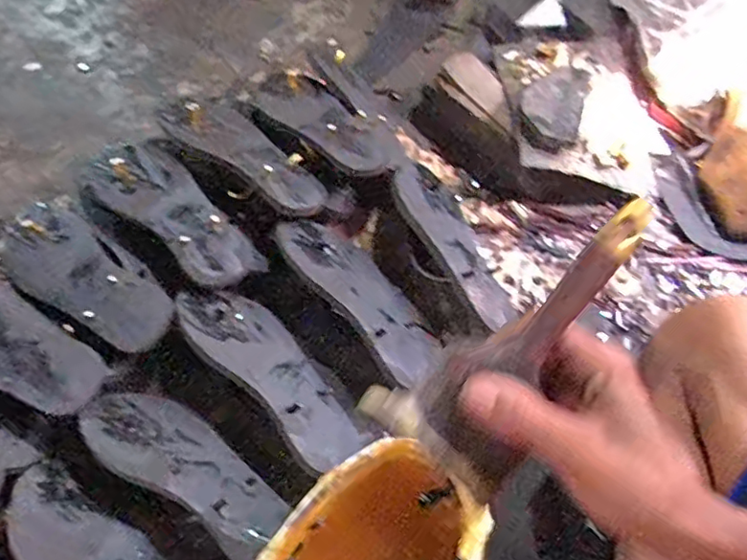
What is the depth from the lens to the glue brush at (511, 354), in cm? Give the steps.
Edges: (644, 198), (438, 465)
Physical size parallel to the image plane ≈ 18.6 cm
Apparent size = sqrt((644 - 438)^2 + (465 - 198)^2) = 337 px
Focal length ≈ 600 px
Distance from the camera = focal length * physical size / apparent size = 600 * 18.6 / 337 = 33.1 cm
